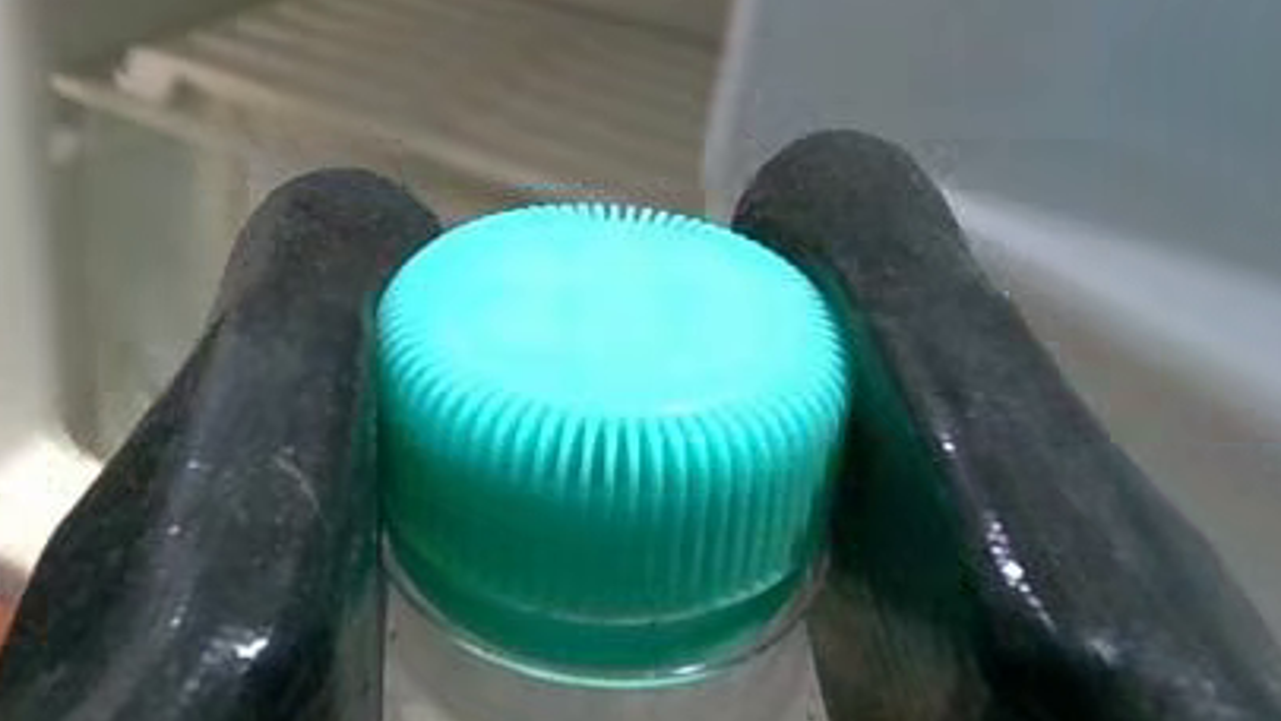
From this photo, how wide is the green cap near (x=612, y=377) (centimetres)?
About 2.6 centimetres across.

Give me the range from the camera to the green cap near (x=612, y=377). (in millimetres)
That's 70 millimetres.

